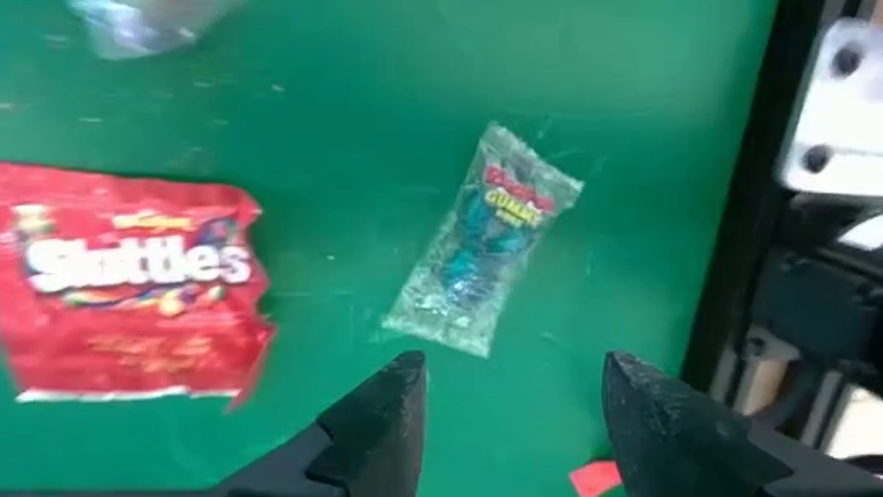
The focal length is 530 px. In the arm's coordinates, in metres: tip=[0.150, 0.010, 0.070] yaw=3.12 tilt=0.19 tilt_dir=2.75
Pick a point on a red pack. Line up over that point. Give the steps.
Red pack: at (126, 277)
Spot straight below the gripper: (469, 253)
Offset right in the image ≈ -0.101 m
Offset up in the image ≈ 0.003 m
Image right, in the arm's axes = (cos(yaw), sin(yaw)) = (cos(3.12), sin(3.12)) = (-1.000, 0.022)
Image up, in the arm's axes = (-sin(yaw), cos(yaw)) = (-0.022, -1.000)
Move = offset right × image right + offset up × image up = -0.101 × (-1.000, 0.022) + 0.003 × (-0.022, -1.000) = (0.101, -0.005) m
Target = tip + move = (0.150, 0.010) + (0.101, -0.005) = (0.251, 0.005) m
Length of the move = √(0.101² + (-0.005)²) = 0.101 m
Lined up before moving (within 0.02 m)? 0.101 ≥ 0.02, so no
